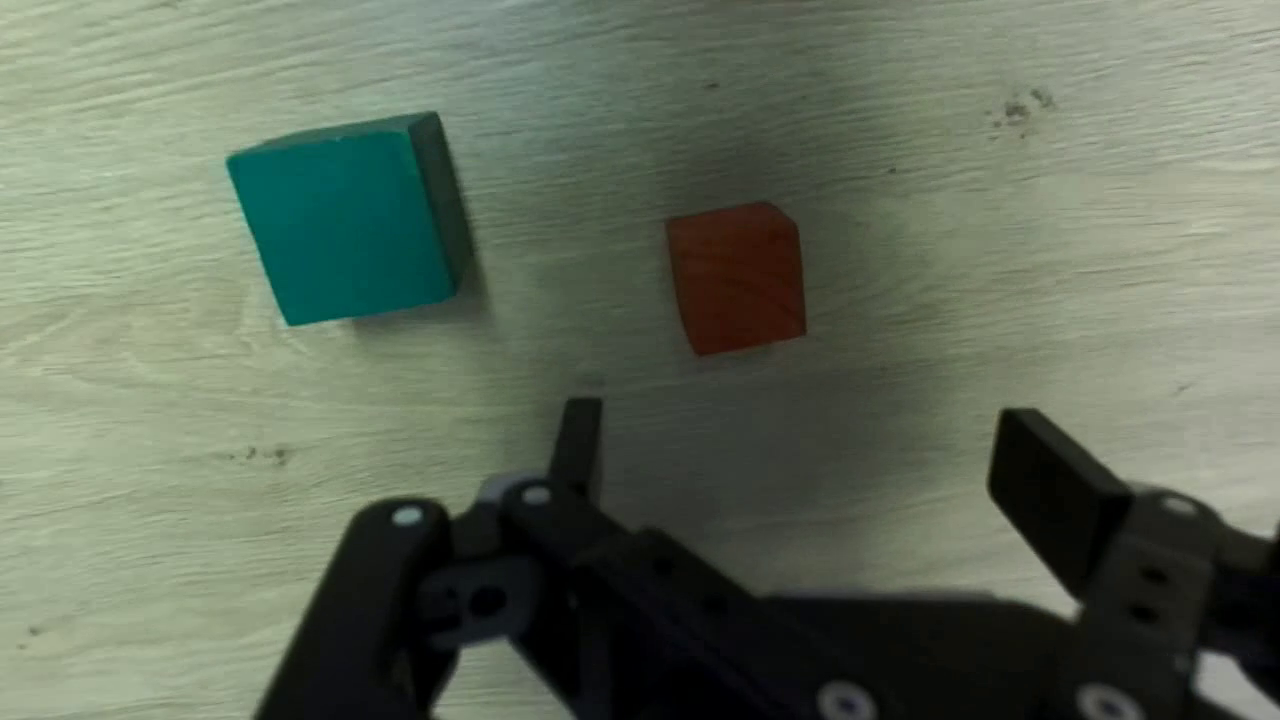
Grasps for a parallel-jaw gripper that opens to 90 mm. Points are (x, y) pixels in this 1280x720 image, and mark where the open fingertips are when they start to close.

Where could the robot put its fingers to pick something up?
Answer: [[642, 291], [817, 253]]

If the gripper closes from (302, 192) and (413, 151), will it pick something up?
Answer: No

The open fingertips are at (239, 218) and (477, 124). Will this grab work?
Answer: Yes

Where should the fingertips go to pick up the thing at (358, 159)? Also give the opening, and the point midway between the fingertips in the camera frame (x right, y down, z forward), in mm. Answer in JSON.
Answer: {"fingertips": [[369, 82], [419, 315]], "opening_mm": 74, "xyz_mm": [-79, -50, 233]}

